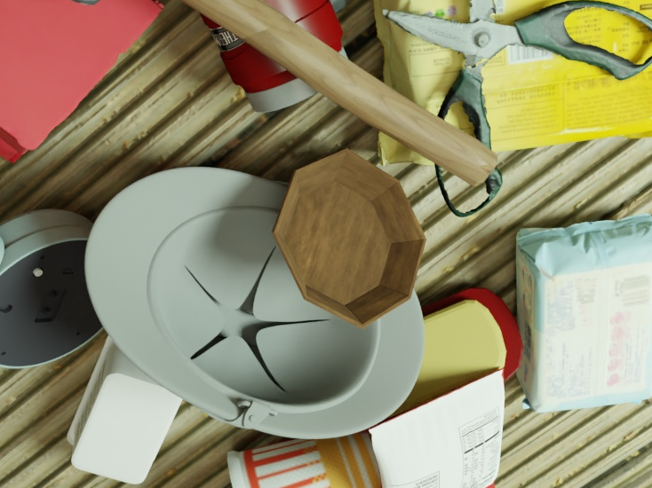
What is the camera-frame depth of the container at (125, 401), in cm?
69.7
